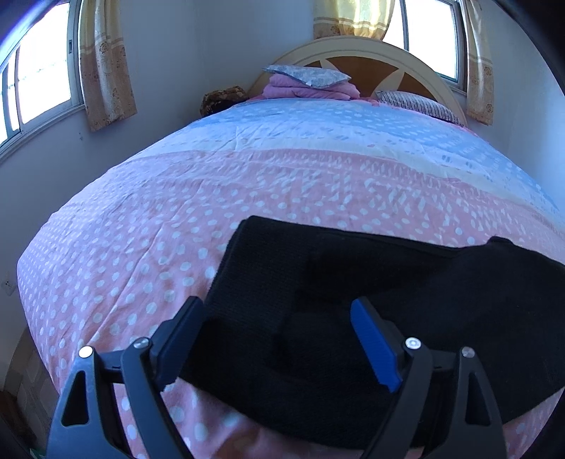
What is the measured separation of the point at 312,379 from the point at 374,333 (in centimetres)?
3.9

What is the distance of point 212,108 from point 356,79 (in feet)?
3.63

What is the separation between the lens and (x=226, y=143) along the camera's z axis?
0.40 metres

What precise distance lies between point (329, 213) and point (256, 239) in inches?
3.57

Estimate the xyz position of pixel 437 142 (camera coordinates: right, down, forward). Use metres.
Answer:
(0.469, -0.286, 0.447)

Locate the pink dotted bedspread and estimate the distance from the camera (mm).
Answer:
(148,226), 200 mm

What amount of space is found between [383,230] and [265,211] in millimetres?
117

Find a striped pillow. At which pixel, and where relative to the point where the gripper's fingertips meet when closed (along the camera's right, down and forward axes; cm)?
(420,102), offset (94.3, -93.4, 82.2)

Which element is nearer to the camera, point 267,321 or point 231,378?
point 231,378

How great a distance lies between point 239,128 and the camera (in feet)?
1.61

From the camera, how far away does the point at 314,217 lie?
0.20 metres

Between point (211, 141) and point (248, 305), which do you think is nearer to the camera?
point (248, 305)

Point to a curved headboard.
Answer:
[357,53]

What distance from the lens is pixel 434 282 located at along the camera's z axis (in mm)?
120

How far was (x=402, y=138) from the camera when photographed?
430 millimetres

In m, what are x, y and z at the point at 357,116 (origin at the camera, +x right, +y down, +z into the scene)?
(0.286, -0.434, 0.626)

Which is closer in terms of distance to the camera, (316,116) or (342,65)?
(316,116)

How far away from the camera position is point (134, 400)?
38 millimetres

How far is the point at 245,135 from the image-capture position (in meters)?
0.43

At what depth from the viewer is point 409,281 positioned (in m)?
0.12
